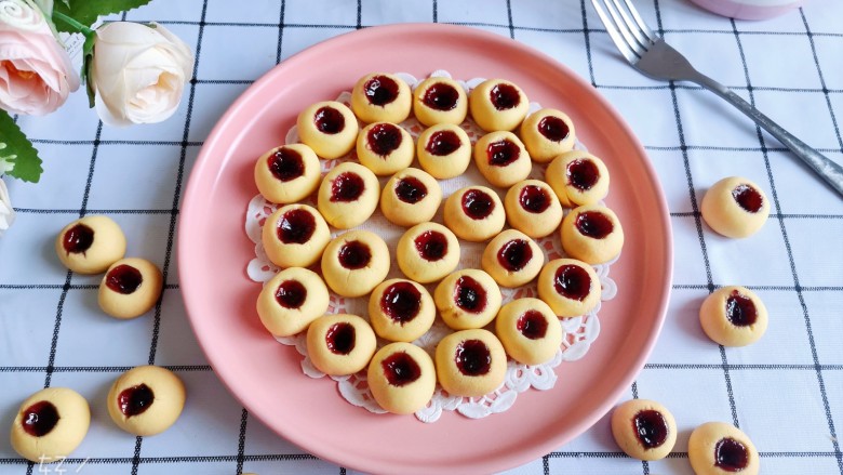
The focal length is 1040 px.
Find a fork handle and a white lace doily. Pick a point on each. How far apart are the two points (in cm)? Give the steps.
Fork handle: at (778, 133), depth ~ 52.7 cm
White lace doily: at (469, 259), depth ~ 48.9 cm
Offset across the image ~ 17.0 cm
Depth offset = 52.7 - 48.9 = 3.8 cm
Straight-line distance = sqrt(offset across the image**2 + depth offset**2) = sqrt(17.0**2 + 3.8**2) = 17.4 cm
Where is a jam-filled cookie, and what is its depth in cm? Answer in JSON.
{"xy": [50, 424], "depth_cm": 44.7}
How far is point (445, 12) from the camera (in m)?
0.561
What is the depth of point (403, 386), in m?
0.442
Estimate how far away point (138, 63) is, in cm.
37.9
